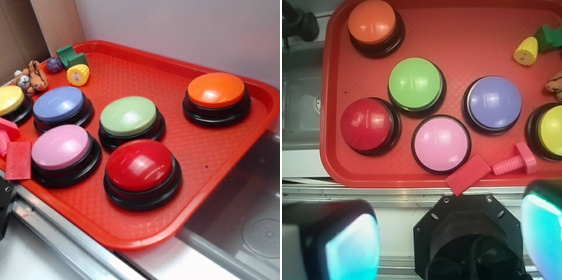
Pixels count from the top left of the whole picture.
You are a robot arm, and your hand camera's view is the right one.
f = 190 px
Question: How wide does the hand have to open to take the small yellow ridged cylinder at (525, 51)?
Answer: 4.1 cm.

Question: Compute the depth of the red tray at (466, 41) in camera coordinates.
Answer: 29.5 cm.

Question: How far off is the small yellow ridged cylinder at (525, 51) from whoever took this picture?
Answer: 26.8 cm.

